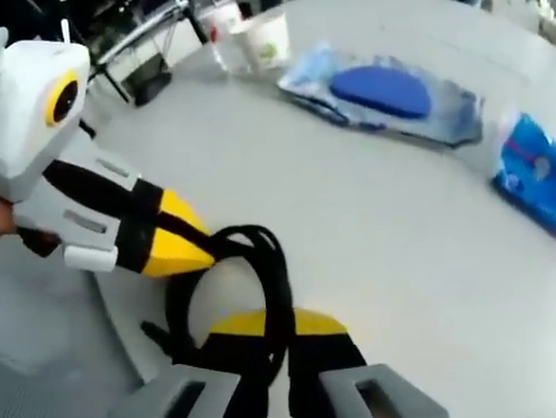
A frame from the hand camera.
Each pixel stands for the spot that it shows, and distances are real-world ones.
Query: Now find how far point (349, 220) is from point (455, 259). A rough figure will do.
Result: A straight line from point (455, 259) to point (349, 220) would be 8 centimetres long.
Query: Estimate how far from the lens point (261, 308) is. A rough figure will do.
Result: Relative to the camera, point (261, 308) sits at a depth of 14 centimetres.
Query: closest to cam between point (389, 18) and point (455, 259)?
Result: Of point (389, 18) and point (455, 259), nearest the camera position is point (455, 259).
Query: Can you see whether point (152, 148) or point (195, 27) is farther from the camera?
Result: Comparing point (195, 27) and point (152, 148), the more distant object is point (195, 27).
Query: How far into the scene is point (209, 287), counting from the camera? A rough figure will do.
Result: Looking through the camera, point (209, 287) is about 16 centimetres away.
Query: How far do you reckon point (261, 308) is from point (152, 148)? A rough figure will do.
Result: A string stretched from point (261, 308) to point (152, 148) would measure 26 centimetres.
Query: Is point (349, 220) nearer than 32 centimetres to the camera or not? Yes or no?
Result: Yes
